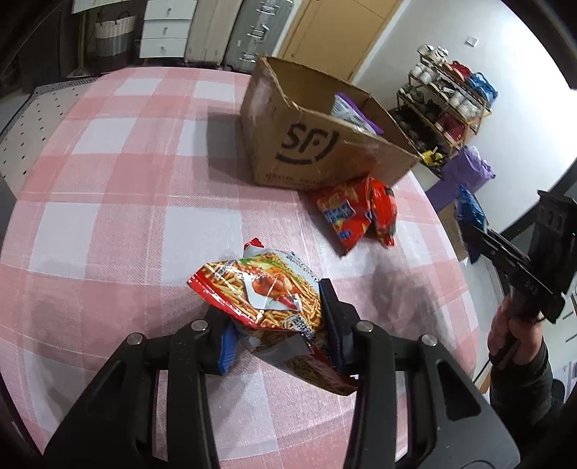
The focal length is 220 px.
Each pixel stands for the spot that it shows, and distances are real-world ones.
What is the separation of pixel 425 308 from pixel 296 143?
0.902 ft

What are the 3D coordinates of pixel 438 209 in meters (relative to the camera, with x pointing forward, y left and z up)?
(1.317, -1.113, 0.122)

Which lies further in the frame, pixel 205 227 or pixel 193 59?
pixel 193 59

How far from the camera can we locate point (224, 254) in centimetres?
18.2

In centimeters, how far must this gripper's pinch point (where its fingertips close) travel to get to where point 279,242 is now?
8.6

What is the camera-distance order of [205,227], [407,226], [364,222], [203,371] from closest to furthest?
[203,371] < [205,227] < [364,222] < [407,226]

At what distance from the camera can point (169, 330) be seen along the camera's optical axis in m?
0.131

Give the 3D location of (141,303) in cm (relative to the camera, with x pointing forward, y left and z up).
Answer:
(13.2, 10.3, -5.7)

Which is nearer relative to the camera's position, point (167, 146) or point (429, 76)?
point (167, 146)

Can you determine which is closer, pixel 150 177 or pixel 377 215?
pixel 150 177

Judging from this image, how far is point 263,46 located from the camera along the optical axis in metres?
1.279

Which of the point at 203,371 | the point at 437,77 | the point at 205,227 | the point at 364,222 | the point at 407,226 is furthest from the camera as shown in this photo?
the point at 437,77

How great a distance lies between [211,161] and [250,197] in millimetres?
63

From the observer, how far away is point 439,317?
0.822ft

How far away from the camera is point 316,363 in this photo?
84mm

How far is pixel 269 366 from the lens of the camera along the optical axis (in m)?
0.143

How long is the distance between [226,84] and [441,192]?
5.074ft

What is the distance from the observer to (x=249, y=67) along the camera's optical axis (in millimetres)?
1417

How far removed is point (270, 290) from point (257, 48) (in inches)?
71.95

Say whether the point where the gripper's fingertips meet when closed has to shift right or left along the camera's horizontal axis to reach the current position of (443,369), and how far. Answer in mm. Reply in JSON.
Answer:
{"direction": "right", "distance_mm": 56}

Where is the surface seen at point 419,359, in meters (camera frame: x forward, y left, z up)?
(0.060, -0.050, -0.049)

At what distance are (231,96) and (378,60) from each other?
251.2cm

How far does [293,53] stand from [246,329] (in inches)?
97.06

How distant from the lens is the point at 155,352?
6.2 centimetres

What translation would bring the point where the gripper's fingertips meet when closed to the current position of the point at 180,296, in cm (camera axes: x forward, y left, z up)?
(1.7, 7.6, -1.8)

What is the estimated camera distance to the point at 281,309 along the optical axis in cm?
8.6

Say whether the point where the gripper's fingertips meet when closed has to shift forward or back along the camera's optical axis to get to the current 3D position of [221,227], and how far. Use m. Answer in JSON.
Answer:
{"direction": "forward", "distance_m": 0.063}
